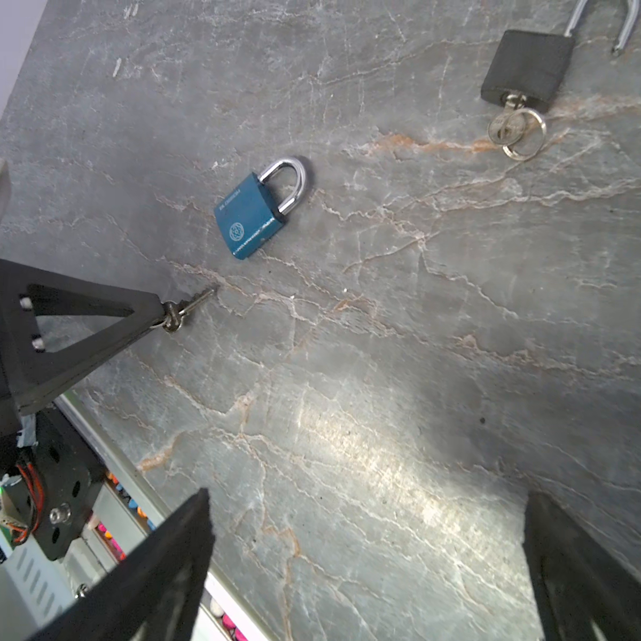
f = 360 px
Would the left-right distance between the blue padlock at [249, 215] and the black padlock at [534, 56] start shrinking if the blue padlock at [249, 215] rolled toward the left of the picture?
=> No
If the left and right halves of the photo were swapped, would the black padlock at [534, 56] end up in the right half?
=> No
